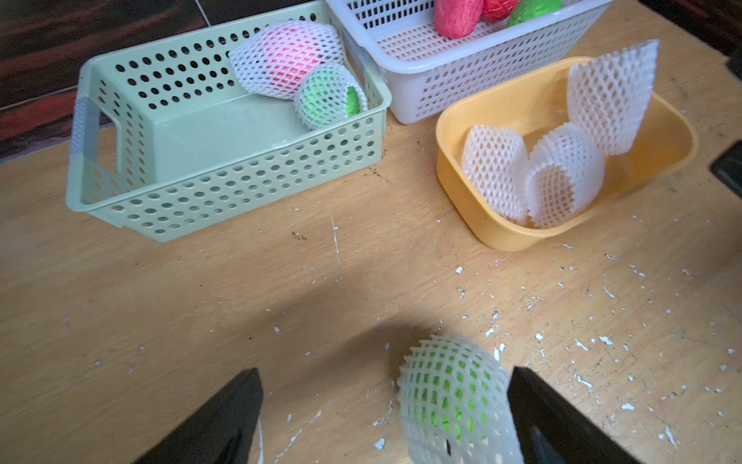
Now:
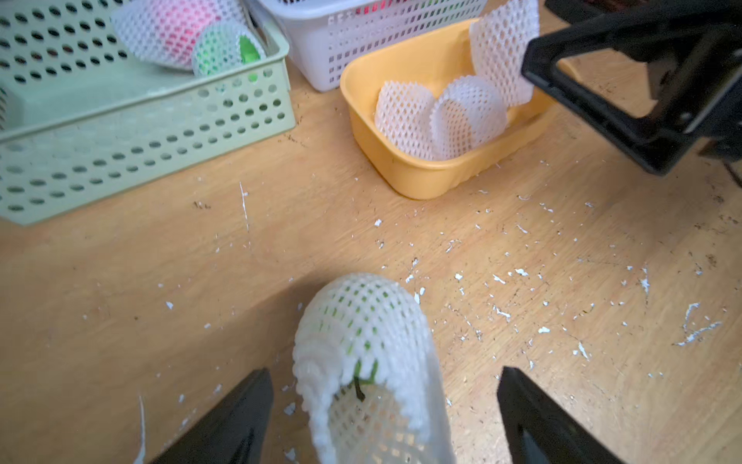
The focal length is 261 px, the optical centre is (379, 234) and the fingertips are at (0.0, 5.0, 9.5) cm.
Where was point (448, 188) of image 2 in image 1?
[533, 243]
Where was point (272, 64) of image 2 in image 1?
[375, 114]
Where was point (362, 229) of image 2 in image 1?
[444, 275]
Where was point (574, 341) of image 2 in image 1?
[660, 424]
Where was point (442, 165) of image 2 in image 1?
[538, 234]
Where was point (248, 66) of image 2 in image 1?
[355, 118]
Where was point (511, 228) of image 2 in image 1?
[597, 290]
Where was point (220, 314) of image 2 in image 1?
[318, 344]
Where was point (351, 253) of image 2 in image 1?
[434, 299]
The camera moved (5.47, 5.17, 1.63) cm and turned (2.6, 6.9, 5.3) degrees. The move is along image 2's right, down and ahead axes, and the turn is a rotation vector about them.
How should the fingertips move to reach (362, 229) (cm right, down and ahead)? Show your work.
Match in image 1: (444, 275)
Lens distortion: small
Corrected for the turn = (444, 275) rotated by (-2.6, -6.9, -5.3) degrees = (416, 281)
Shift in x = 416 - 362 = 54 px
Pixels from centre = 416 - 379 = 37 px
Depth = (focal length × move right - pixels from centre × move ahead) / shift = (261 × 5.47 - 37 × 1.63) / 54 = (1427.67 - 60.31) / 54 = 1367.36 / 54 = 25.3 cm
Right of the camera = (x - centre x) × depth / focal length = (362 - 379) × 25.3 / 261 = -1.6 cm
Down from the camera = (y - centre y) × depth / focal length = (229 - 234) × 25.3 / 261 = -0.5 cm
Offset = (right, down, depth) - fingertips = (-1.6, -0.5, 25.3) - (0.0, 5.0, 9.5) = (-1.6, -5.5, 15.8) cm
Between the fingers? no
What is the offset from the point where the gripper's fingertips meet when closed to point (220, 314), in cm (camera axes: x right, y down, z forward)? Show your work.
Match in image 1: (318, 344)
Lens distortion: small
Corrected for the turn = (318, 344) rotated by (-2.6, -6.9, -5.3) degrees = (294, 369)
Shift in x = 294 - 220 = 74 px
Pixels from centre = 294 - 379 = -85 px
Depth = (focal length × move right - pixels from centre × move ahead) / shift = (261 × 5.47 - (-85) × 1.63) / 74 = (1427.67 - (-138.55)) / 74 = 1566.22 / 74 = 21.2 cm
Right of the camera ≈ -13.0 cm
Down from the camera ≈ 6.1 cm
Offset = (right, down, depth) - fingertips = (-13.0, 6.1, 21.2) - (0.0, 5.0, 9.5) = (-13.0, 1.1, 11.7) cm
Between the fingers? no
